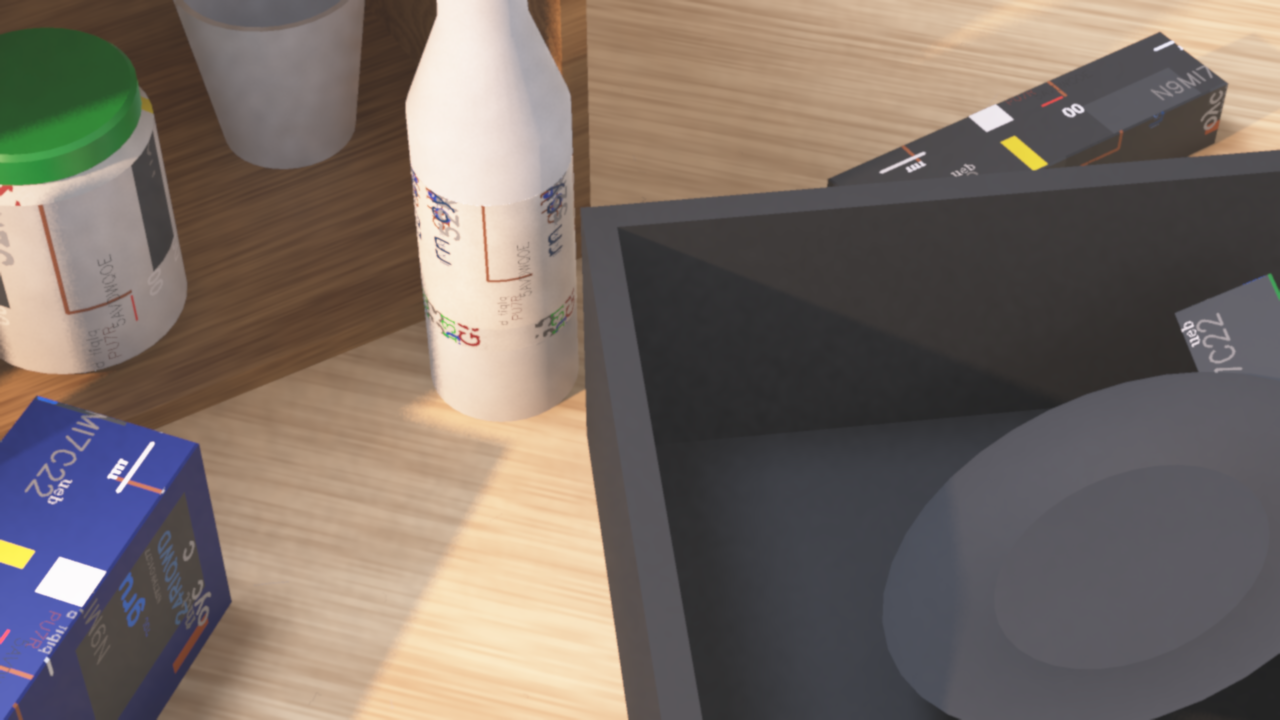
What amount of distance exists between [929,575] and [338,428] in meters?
0.253

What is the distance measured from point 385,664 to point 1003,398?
0.869 feet

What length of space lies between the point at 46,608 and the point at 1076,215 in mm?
388

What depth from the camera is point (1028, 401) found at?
0.901 metres

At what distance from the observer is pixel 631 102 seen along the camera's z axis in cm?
104.5

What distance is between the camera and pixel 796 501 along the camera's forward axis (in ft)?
2.861

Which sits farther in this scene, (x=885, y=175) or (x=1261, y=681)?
(x=885, y=175)

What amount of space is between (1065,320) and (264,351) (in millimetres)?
318

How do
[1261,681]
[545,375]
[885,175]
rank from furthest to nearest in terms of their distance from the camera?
[885,175], [545,375], [1261,681]

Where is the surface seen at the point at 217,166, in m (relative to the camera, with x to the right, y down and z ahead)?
(-0.185, -0.085, 0.996)

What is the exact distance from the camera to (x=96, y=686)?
75.2 cm

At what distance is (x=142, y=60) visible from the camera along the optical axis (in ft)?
3.437

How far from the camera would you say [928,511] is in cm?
81.0

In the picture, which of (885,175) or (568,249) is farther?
(885,175)

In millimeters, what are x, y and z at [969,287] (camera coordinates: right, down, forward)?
(123, -27, 851)

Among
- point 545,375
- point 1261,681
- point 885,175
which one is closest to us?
point 1261,681

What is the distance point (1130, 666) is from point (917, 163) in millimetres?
304

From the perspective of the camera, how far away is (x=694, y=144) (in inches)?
40.31

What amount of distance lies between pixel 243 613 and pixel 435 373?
130mm

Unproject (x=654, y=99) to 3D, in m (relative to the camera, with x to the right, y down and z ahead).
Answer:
(0.007, -0.120, 1.046)

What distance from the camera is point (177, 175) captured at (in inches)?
39.05

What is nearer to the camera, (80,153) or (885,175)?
(80,153)

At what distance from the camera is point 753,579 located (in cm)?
84.5
